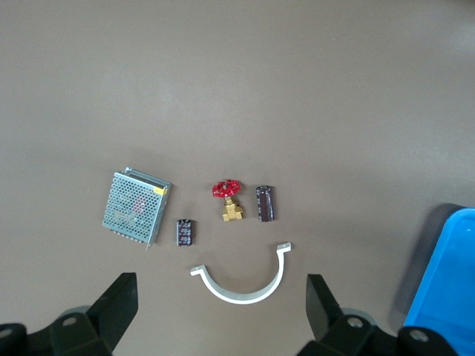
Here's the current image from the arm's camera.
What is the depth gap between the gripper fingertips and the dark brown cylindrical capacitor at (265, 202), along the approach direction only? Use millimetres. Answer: ~347 millimetres.
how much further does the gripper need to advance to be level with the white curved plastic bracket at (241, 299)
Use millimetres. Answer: ~373 millimetres.
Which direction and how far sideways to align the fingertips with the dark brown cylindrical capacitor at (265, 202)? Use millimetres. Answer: 55 millimetres right.
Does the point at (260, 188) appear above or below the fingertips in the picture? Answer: Above.
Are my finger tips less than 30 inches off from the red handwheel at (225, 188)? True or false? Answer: True.
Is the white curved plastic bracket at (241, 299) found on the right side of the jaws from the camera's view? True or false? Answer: True.
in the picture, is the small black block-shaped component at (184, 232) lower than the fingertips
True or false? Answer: False.
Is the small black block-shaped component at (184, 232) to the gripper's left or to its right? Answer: Left.
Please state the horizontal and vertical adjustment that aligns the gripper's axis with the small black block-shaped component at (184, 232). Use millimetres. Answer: 94 millimetres left and 66 millimetres down.
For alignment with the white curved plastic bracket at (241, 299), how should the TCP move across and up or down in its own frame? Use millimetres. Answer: 13 millimetres right and 199 millimetres down.
